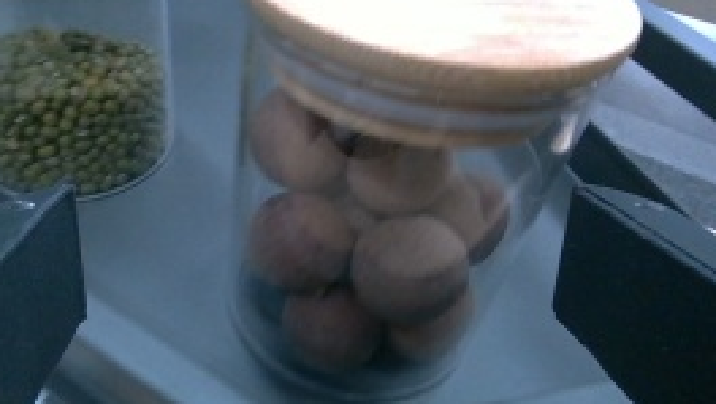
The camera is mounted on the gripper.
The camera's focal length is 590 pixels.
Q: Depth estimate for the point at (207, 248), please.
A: 19.7 cm
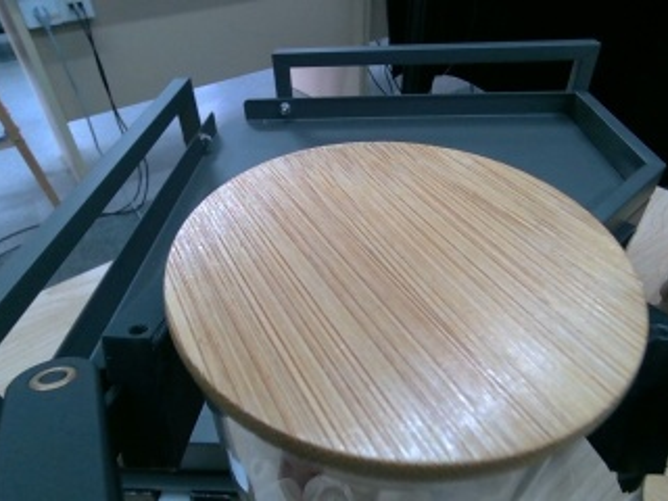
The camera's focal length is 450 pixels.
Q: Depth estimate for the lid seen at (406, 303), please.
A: 6.9 cm
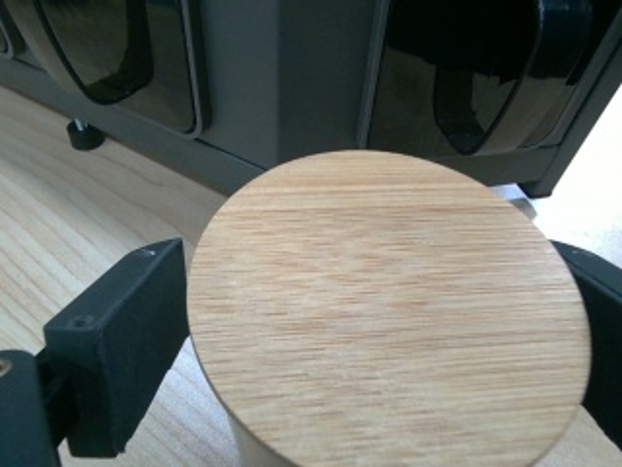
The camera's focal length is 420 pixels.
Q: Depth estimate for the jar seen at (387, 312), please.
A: 6.3 cm
